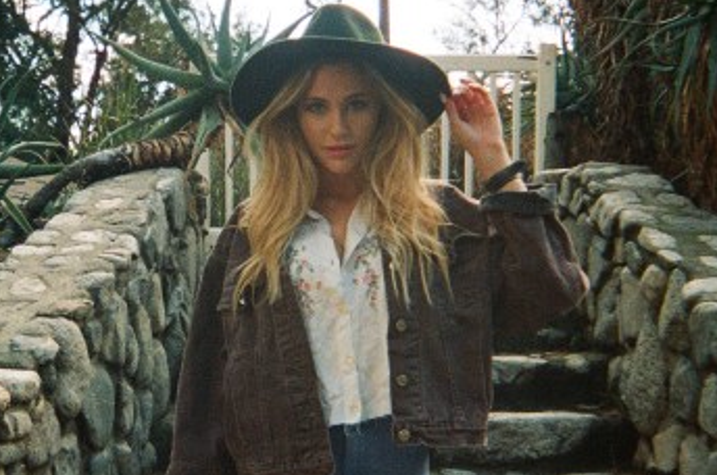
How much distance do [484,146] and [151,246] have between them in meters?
2.89

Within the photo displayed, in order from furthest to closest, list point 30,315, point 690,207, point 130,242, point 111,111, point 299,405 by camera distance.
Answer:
point 111,111 → point 690,207 → point 130,242 → point 30,315 → point 299,405

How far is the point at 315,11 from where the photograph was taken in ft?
7.54

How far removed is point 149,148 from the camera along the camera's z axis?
552 cm

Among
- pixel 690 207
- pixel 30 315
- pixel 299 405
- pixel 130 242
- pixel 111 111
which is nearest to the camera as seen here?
pixel 299 405

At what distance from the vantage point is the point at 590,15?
6.38m

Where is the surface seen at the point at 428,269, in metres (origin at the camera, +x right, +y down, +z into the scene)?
(0.13, 0.06, 2.18)

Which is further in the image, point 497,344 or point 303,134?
point 497,344

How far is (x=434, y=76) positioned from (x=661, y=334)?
261 cm

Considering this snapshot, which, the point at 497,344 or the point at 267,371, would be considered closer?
the point at 267,371

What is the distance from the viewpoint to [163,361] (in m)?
4.94

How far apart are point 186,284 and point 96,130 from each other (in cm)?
195

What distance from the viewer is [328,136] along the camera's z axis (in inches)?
88.0

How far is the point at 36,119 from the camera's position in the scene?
50.7ft

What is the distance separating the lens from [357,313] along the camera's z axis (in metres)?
2.20

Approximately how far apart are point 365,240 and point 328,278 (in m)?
0.10

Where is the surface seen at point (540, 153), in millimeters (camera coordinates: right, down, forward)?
(1068, -500, 7113)

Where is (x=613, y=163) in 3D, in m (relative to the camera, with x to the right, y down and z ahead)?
(1.33, -0.39, 6.35)

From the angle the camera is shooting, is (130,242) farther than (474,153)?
Yes

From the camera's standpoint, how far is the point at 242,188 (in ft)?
22.9

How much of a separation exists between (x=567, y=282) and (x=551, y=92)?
204 inches

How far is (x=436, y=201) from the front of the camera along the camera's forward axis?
228 centimetres

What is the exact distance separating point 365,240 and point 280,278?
178mm
